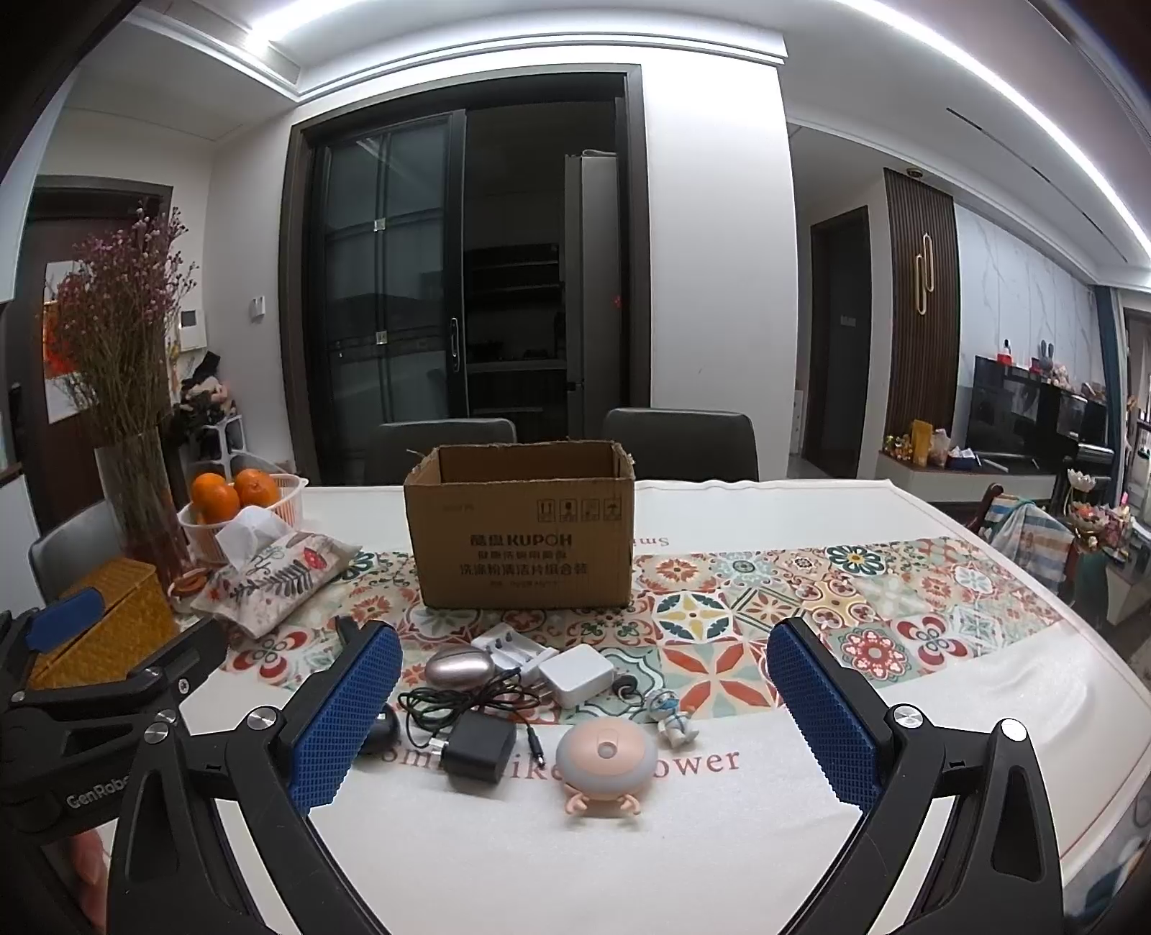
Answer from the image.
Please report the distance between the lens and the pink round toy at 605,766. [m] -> I'd estimate 0.251 m.
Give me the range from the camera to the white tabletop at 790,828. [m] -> Depth: 0.211 m.
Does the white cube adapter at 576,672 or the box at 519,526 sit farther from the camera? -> The more distant is the box.
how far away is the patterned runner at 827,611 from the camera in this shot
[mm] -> Its depth is about 441 mm.
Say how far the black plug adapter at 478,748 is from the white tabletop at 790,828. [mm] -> About 225 mm, straight-line.
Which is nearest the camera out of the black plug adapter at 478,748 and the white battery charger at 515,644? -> The black plug adapter is closest.
